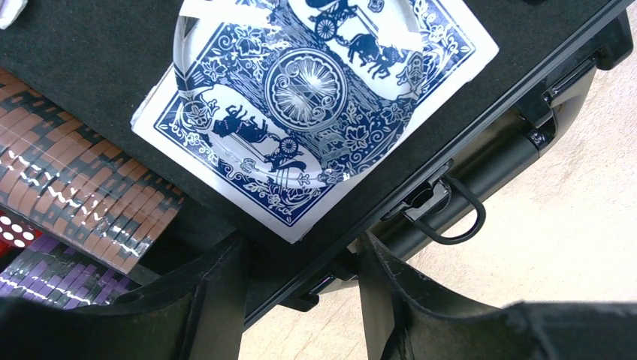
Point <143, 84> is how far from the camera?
0.10 meters
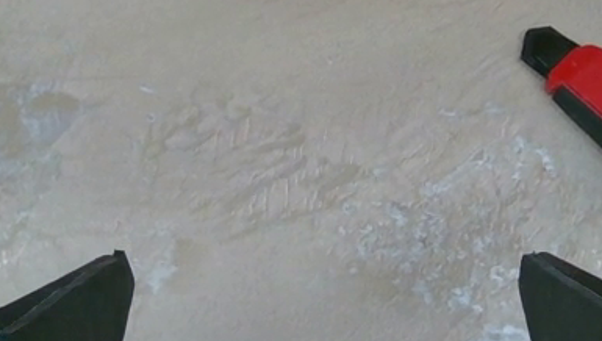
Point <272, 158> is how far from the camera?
0.29 meters
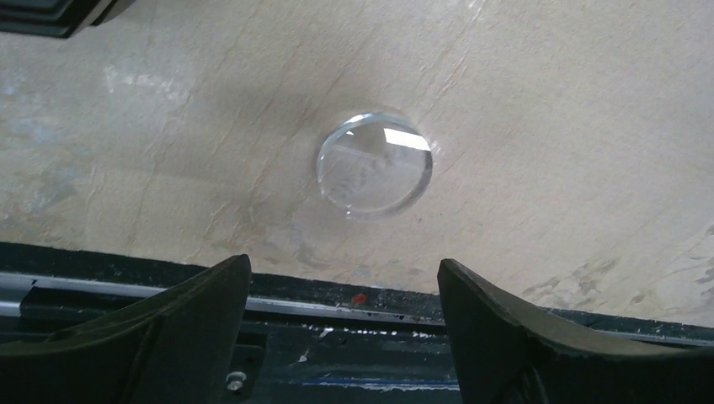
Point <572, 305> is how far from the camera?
0.30 meters
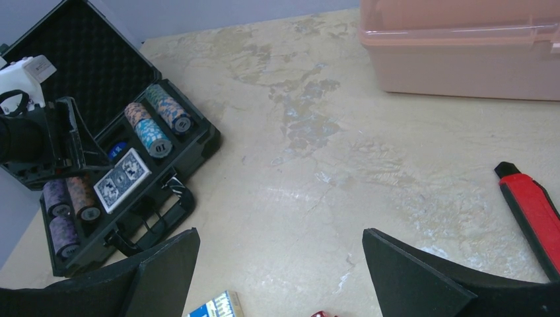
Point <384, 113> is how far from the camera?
0.40 meters
